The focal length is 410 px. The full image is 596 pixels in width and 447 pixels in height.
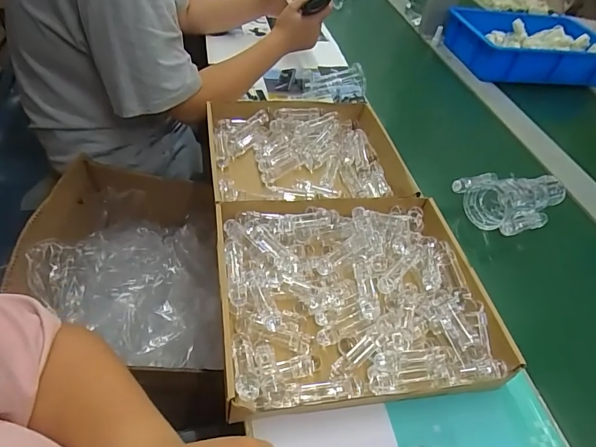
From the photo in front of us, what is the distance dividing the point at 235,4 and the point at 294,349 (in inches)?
33.92

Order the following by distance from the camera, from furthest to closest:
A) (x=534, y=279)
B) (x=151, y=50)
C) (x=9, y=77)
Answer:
(x=9, y=77) → (x=534, y=279) → (x=151, y=50)

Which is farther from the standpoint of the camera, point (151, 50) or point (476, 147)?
point (476, 147)

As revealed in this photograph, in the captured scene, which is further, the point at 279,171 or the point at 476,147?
the point at 476,147

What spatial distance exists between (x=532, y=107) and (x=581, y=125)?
130mm

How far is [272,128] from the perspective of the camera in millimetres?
727

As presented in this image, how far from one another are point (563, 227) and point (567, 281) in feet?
0.393

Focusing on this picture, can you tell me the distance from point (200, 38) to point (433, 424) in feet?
3.291

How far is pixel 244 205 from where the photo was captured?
0.563 metres

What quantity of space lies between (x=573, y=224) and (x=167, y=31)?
31.47 inches

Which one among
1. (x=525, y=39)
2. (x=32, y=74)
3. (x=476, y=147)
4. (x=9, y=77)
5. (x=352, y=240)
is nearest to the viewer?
(x=352, y=240)

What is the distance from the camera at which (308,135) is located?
0.744 meters

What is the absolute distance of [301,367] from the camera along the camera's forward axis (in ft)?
1.428

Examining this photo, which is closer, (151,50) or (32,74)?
(151,50)

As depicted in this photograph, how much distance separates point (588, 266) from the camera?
0.799 meters

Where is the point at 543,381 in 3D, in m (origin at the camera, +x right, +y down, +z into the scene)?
(0.526, 0.340, 0.878)

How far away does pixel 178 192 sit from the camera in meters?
0.813

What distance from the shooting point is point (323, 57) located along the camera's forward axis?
1.098 meters

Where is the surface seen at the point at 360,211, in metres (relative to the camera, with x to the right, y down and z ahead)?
(0.085, -0.016, 0.566)

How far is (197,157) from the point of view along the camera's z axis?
0.926m

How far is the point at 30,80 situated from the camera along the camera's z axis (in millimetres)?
764

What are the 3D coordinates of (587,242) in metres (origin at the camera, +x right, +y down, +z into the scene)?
(0.545, 0.036, 0.783)

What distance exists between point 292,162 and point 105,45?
0.360 metres
